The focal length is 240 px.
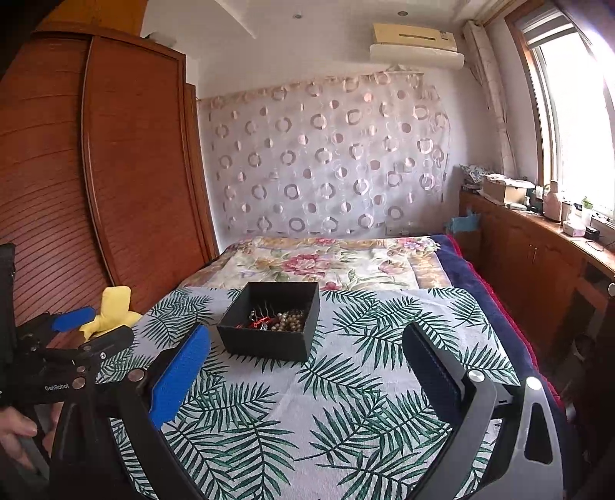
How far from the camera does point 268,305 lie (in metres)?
0.41

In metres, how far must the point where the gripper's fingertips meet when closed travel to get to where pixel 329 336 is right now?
0.23

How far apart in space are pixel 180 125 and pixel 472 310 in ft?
5.14

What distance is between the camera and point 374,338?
330 millimetres

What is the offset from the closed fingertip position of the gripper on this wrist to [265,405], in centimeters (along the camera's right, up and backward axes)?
(-5.1, -13.8, -11.2)

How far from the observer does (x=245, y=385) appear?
0.890ft

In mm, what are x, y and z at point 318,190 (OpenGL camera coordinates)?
(113, 628, -2097)

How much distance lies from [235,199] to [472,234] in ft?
7.14

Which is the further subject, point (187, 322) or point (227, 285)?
point (227, 285)

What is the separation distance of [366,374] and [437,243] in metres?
1.27

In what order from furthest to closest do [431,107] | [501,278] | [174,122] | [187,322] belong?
[431,107] → [501,278] → [174,122] → [187,322]

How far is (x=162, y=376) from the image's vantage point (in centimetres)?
6.6

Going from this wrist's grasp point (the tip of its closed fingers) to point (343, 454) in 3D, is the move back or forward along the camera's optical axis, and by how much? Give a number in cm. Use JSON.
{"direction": "forward", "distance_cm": 4.5}

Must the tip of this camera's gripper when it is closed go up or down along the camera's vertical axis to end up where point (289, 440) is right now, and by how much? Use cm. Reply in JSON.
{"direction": "down", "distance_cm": 15.5}

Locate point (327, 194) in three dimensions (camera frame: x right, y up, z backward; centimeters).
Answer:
(19.0, 59.6, -209.8)

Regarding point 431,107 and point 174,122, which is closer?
point 174,122

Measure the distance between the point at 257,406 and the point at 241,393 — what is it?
1.23 inches

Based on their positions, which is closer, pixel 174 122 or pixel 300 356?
pixel 300 356

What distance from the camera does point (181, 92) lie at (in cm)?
102.6

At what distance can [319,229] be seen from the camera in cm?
224.4

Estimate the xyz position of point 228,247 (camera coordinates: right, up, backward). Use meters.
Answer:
(-0.528, 0.079, -1.553)

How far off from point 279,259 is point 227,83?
6.285ft

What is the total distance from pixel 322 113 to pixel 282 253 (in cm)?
133.6

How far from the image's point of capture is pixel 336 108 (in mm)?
1763

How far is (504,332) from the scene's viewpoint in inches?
21.97

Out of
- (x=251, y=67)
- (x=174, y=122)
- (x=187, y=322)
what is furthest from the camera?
(x=251, y=67)

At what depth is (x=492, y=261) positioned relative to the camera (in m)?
1.34
